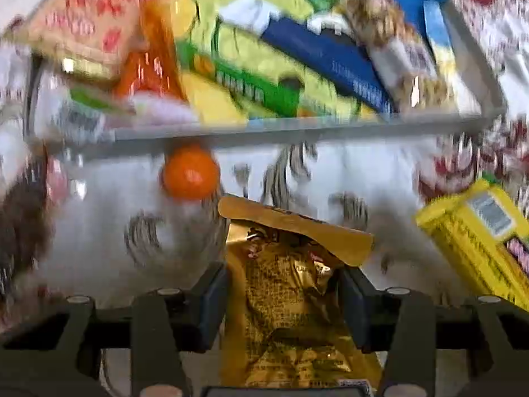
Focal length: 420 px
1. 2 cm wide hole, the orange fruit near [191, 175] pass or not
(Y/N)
N
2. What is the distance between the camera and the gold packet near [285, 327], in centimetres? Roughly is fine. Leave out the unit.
13
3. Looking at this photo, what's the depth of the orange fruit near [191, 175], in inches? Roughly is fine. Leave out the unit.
9
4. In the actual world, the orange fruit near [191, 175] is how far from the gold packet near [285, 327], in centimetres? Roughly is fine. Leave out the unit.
13
